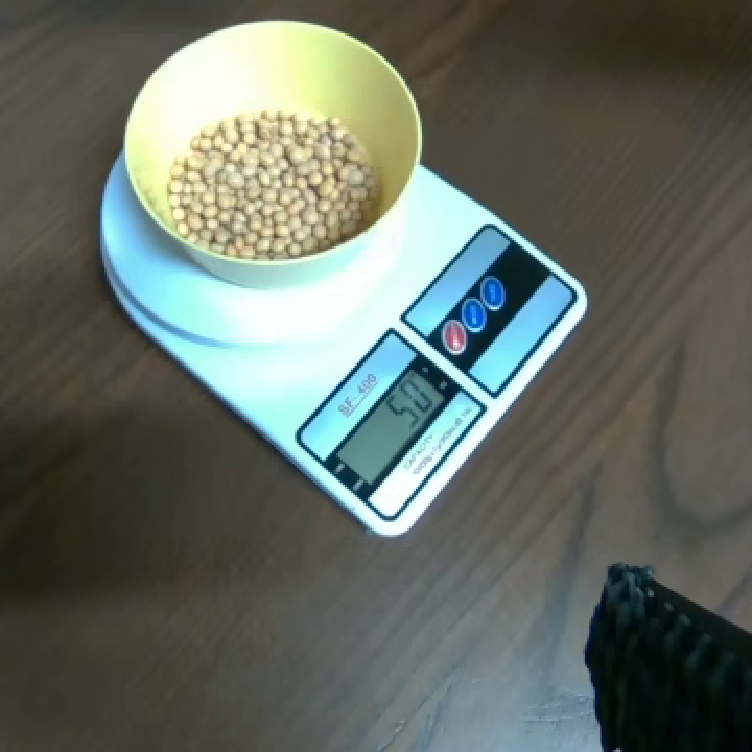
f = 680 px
Operator: Say how far the tool tip is from the pale yellow bowl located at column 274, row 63.
Robot: 27.0 cm
Operator: Say how far the tool tip is from the scale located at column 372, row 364.
Robot: 21.2 cm
